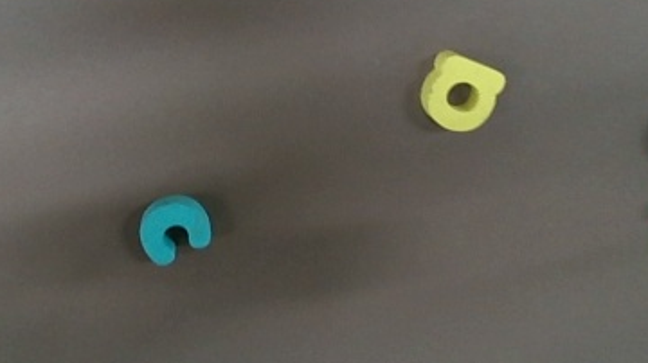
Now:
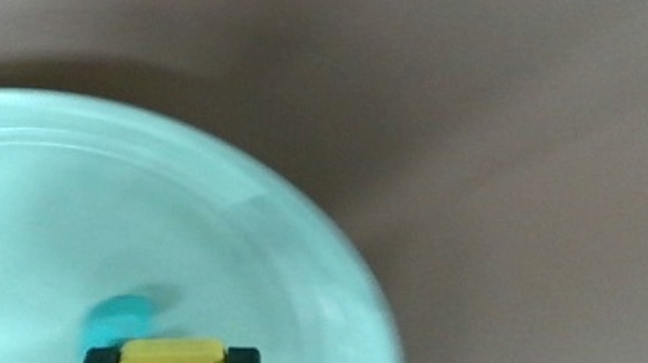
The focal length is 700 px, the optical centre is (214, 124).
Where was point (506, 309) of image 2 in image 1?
out of view
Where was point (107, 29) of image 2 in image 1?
out of view
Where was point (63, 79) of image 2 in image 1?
out of view
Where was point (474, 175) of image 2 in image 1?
out of view
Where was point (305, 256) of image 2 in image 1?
out of view
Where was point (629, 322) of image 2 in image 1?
out of view
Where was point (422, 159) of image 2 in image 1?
out of view
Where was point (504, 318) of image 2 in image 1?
out of view
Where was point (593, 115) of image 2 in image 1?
out of view
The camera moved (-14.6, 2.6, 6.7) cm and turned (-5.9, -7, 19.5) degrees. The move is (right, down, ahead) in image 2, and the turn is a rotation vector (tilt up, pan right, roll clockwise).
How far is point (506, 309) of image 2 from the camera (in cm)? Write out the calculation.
Same point in image 1: out of view, so can't triangulate
Depth by eye ≈ 20.8 cm
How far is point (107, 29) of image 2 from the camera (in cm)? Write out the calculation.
Same point in image 1: out of view, so can't triangulate
Depth by eye ≈ 16.6 cm
